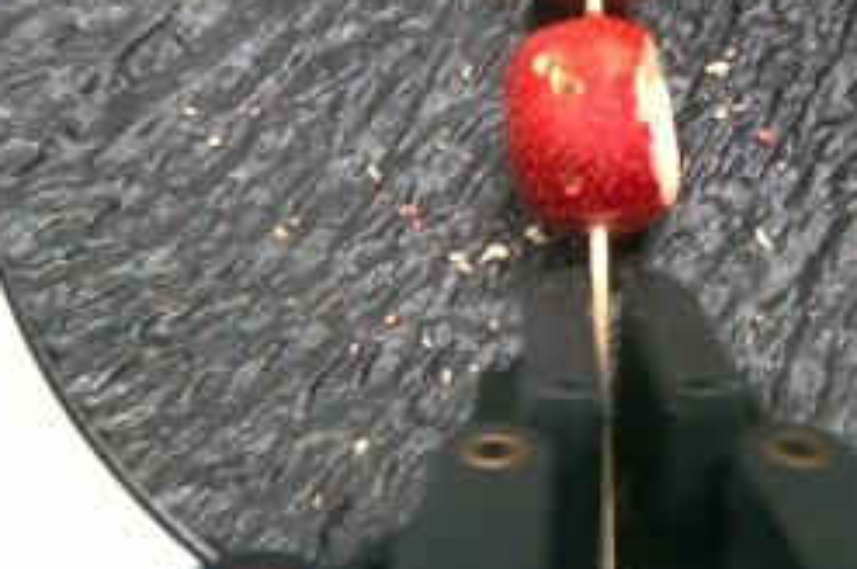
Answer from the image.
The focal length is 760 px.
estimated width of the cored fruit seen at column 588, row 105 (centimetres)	2.1
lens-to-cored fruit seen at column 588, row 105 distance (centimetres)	9.3
